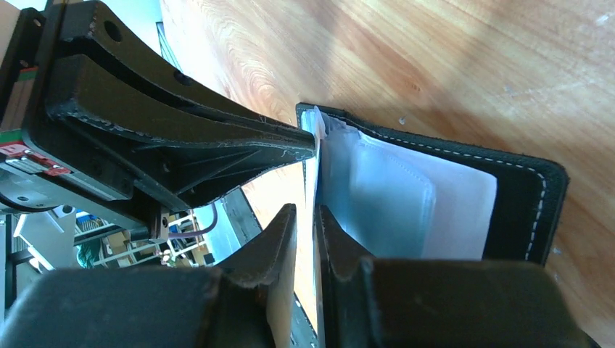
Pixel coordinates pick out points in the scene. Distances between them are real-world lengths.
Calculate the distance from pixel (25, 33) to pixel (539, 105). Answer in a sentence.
Measured point to point, pixel (25, 33) and pixel (539, 105) are 166 mm apart.

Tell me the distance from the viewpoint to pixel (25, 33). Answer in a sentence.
Relative to the camera, pixel (25, 33) sits at a depth of 107 mm.

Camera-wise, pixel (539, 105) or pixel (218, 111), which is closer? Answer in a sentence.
Of pixel (539, 105) and pixel (218, 111), the camera is closer to pixel (539, 105).

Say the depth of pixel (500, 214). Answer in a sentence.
Relative to the camera, pixel (500, 214) sits at a depth of 99 mm.

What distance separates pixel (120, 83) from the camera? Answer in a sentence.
Measured from the camera, pixel (120, 83) is 110 mm away.

